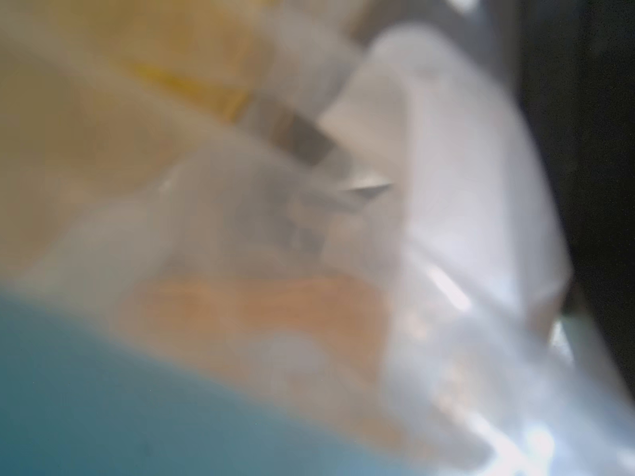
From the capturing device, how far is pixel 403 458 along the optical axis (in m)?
0.06

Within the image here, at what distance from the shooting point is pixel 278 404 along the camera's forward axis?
73 mm

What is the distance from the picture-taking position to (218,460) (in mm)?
88

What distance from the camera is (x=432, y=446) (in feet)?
0.47

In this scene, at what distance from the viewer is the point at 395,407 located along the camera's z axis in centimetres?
13.5

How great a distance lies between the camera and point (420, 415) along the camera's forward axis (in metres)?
0.11
